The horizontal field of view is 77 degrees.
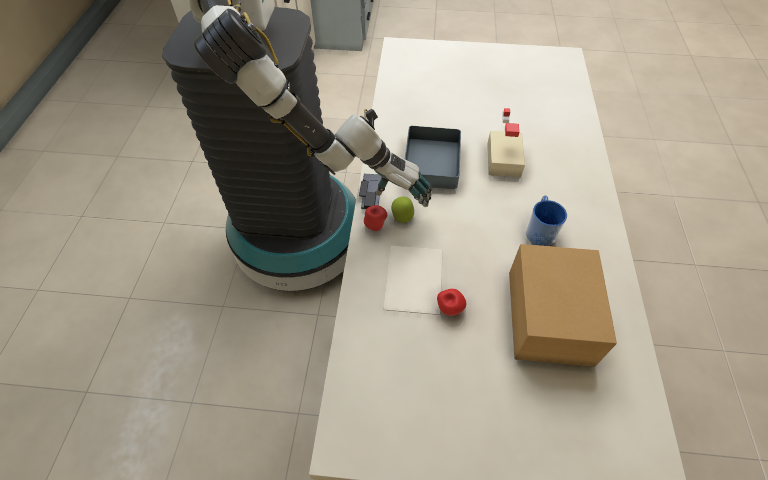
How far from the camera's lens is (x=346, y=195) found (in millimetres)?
2039

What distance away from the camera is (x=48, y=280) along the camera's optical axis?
208.5cm

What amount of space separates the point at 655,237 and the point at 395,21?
2142mm

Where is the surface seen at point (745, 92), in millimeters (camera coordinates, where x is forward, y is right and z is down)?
(2828, 2103, -858)

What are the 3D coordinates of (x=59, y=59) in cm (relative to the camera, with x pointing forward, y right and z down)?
(289.9, -193.6, -107.7)

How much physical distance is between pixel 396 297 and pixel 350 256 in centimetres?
16.1

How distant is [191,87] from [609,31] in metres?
2.899

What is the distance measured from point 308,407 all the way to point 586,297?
115.0 centimetres

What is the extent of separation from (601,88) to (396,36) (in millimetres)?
1310

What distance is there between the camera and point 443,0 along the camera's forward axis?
3429mm

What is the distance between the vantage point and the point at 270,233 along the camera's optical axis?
188.8 centimetres

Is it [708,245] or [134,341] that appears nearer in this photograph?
[134,341]

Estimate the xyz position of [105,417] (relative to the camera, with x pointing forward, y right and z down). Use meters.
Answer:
(1.749, -1.002, 0.639)

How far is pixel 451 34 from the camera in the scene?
3.180 m

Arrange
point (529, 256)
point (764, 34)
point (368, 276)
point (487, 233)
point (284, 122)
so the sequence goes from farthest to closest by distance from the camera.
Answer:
point (764, 34) → point (487, 233) → point (368, 276) → point (529, 256) → point (284, 122)

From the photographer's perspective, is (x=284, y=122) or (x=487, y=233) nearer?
(x=284, y=122)

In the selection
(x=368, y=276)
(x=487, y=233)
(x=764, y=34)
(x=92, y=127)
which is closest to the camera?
(x=368, y=276)

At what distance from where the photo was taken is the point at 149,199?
2352 mm

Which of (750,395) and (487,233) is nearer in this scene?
(487,233)

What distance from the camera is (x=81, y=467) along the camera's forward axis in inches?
65.05

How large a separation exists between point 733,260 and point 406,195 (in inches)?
67.42

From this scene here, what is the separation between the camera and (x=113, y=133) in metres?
2.626

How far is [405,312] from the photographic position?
1104mm
